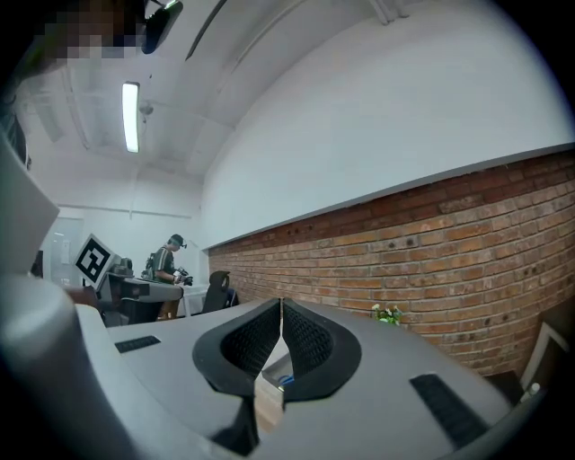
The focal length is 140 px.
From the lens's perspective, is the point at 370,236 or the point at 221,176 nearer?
the point at 370,236

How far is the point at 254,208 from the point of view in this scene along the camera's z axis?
1.12m

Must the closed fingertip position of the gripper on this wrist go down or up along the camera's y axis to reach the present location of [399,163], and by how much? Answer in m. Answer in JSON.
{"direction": "up", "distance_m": 0.327}

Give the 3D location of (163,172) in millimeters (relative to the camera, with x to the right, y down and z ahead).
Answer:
(-2717, -1327, 2316)

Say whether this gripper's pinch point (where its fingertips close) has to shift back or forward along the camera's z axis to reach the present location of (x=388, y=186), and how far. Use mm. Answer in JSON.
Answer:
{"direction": "forward", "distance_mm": 348}

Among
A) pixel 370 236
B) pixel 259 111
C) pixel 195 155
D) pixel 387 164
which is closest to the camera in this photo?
pixel 387 164

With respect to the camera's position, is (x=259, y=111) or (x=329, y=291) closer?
(x=329, y=291)

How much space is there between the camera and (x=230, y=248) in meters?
1.77

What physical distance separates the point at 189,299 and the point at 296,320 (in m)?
2.14

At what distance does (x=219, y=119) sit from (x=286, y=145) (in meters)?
1.51

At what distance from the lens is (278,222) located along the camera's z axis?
90.5 centimetres

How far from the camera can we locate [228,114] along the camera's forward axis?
4.863 feet

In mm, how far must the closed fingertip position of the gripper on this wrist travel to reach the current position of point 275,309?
12

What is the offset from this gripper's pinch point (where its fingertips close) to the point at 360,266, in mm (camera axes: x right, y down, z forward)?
(398, 130, 534)

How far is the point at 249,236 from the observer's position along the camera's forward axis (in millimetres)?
1420

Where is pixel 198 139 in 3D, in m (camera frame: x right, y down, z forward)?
(-1.477, -1.556, 1.828)

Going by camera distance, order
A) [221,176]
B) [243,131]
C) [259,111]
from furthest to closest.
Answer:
[221,176], [243,131], [259,111]

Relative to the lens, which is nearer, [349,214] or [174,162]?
[349,214]

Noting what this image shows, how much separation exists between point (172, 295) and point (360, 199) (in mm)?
717

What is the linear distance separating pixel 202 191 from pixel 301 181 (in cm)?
300.6

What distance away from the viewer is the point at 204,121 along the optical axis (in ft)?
5.03

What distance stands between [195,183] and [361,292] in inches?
144.05

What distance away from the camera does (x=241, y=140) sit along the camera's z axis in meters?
1.52

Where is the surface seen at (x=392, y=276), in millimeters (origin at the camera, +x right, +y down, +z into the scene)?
(503, 213, 526)

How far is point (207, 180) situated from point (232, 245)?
1.82 m

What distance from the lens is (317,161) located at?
27.84 inches

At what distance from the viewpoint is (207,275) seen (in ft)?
8.27
